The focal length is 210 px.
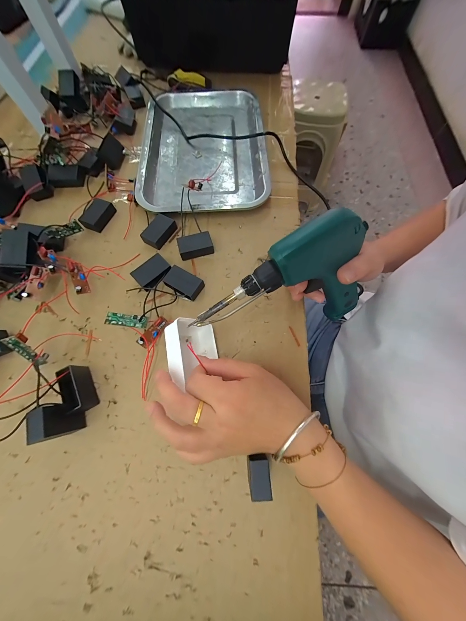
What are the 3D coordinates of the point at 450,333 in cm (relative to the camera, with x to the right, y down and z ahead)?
(17.2, 1.8, 16.5)

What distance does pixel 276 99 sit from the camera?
439mm

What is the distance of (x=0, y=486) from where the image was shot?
215 mm

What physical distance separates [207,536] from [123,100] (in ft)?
2.368

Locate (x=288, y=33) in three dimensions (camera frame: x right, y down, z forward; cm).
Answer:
(11.2, -56.2, 42.2)

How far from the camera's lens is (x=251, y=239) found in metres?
0.316

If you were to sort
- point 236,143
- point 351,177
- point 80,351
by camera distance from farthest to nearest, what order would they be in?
point 351,177 → point 236,143 → point 80,351

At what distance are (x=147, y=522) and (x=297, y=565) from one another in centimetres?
14.5

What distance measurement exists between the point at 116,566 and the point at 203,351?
8.22 inches

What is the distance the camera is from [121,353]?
260 millimetres

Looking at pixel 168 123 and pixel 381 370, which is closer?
pixel 381 370

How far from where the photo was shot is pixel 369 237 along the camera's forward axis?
1.337 m

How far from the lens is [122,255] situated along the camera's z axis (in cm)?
30.8

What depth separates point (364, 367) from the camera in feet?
0.765

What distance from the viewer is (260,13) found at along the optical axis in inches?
15.93

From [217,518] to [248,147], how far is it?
1.734ft

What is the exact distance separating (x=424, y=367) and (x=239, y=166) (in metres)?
0.389

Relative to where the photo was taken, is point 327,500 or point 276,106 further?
point 276,106

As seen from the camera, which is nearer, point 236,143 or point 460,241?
point 460,241

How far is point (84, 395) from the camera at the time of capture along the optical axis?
0.232 meters

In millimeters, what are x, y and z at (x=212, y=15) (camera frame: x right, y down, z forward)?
(-40, -593, 418)

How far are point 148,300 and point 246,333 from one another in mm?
139

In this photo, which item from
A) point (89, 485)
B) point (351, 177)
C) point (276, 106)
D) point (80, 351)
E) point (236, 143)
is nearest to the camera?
point (89, 485)
